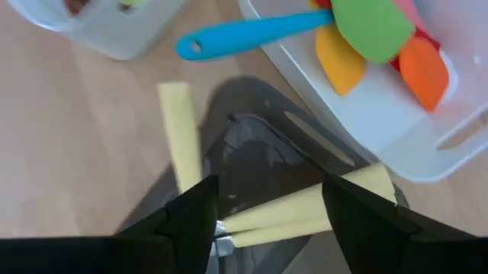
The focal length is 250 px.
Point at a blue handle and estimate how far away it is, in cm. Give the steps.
Location: (244, 34)
Opposite edges: (251, 20), (257, 47)
Size in the image = sqrt((257 - 251)^2 + (47 - 20)^2) = 28 px
Actual size ≈ 1.5 cm
Depth = focal length * actual size / size in the image = 250 * 1.5 / 28 = 13.4 cm
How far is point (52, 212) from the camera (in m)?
0.225
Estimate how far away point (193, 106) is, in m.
0.145
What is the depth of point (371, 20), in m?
0.172
